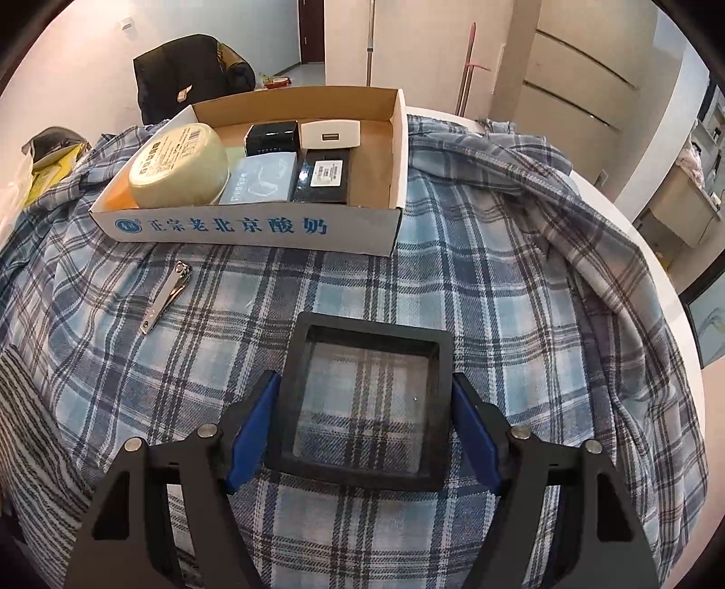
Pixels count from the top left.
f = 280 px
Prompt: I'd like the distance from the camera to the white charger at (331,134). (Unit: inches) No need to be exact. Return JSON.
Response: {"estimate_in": 7}

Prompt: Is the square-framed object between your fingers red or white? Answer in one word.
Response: Black

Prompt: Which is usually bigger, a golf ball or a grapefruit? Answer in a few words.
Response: A grapefruit

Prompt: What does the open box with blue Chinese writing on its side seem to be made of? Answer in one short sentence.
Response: It seems to be made of cardboard.

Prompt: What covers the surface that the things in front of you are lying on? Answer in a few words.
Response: A blue plaid cloth

